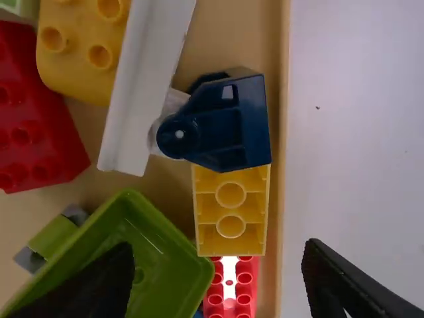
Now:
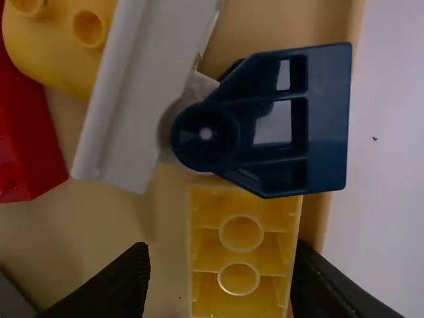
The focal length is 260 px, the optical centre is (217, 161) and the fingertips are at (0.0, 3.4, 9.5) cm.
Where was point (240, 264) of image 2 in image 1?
[231, 216]
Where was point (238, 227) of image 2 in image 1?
[228, 191]
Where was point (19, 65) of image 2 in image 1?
[49, 85]
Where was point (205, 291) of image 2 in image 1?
[208, 236]
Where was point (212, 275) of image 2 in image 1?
[212, 226]
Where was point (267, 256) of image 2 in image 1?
[250, 209]
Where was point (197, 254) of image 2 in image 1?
[201, 211]
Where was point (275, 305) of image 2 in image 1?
[258, 242]
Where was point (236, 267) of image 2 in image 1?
[228, 219]
